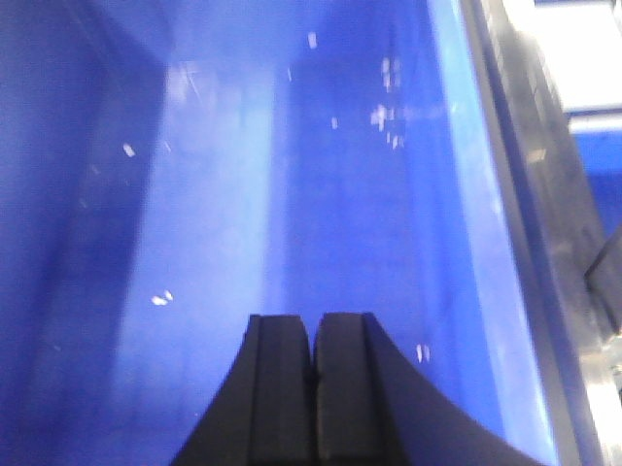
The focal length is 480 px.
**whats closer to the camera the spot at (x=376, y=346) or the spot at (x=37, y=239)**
The spot at (x=376, y=346) is in front.

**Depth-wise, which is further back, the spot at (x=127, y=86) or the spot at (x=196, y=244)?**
The spot at (x=127, y=86) sits farther back.

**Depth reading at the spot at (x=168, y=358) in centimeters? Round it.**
Somewhere near 38 cm.

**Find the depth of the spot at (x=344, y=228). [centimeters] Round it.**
Its depth is about 42 cm.

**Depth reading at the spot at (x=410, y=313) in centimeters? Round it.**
Around 38 cm.

